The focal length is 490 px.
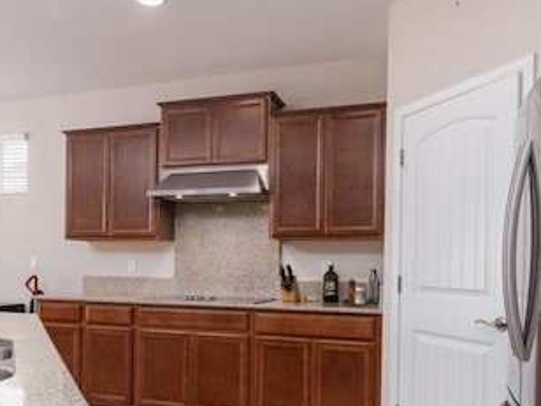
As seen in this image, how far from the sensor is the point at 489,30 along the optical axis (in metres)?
2.47

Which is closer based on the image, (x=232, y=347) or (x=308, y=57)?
(x=232, y=347)

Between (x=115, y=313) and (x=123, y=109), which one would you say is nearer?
(x=115, y=313)

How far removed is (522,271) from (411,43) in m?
1.77

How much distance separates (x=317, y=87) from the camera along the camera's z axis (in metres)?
4.00

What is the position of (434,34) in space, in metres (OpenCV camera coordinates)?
(0.87, -0.88, 2.81)

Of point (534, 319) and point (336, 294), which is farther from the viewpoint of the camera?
point (336, 294)

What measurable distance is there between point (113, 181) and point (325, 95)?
1.82 metres

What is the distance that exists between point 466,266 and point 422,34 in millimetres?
1327

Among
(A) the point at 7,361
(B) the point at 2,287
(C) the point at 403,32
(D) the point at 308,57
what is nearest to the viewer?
(A) the point at 7,361

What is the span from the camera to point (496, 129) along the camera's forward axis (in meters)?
2.34

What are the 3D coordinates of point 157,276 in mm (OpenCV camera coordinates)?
(-980, 651, 4146)

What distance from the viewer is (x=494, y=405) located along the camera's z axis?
85.2 inches

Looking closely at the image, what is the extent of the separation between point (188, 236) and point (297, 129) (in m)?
1.28

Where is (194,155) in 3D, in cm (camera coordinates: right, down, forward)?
(-58, -33, 377)

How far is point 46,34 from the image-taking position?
348 cm

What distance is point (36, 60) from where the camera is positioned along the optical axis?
3907mm

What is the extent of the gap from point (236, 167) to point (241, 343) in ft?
4.21

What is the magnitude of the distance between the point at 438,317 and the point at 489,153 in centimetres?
83

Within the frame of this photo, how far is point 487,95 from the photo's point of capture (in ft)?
7.85

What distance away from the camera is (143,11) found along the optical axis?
321 centimetres

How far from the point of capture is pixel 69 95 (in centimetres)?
467

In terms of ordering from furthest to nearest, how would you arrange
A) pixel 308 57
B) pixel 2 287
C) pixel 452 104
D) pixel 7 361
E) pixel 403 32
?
1. pixel 2 287
2. pixel 308 57
3. pixel 403 32
4. pixel 452 104
5. pixel 7 361
